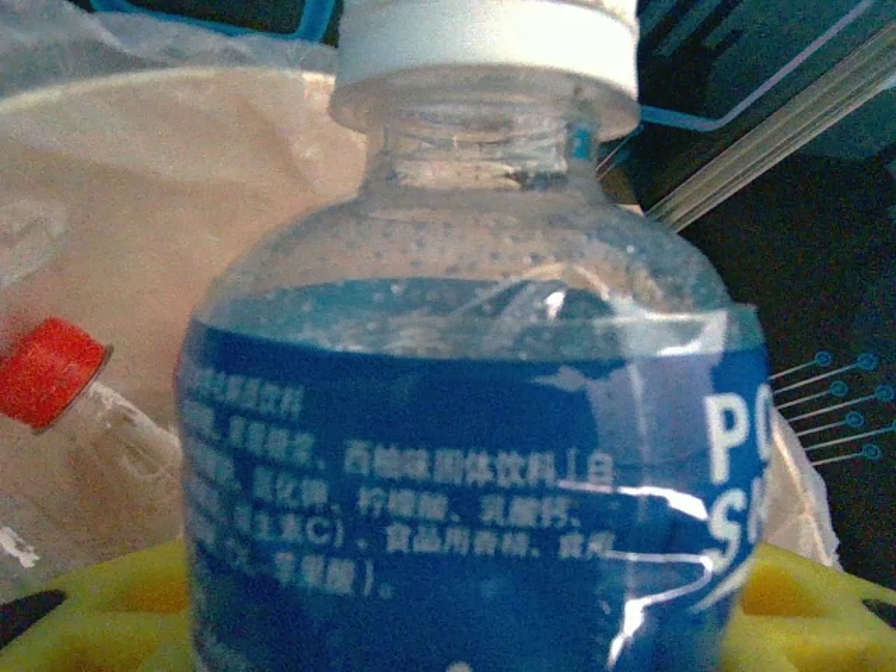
Please estimate the fingertips' distance from the blue label at (396, 511). In inches, please. A rough figure will do. Number only. 2
Check whether the blue-labelled bottle sits less than 4.6 inches away from the jaw tips. Yes or no? Yes
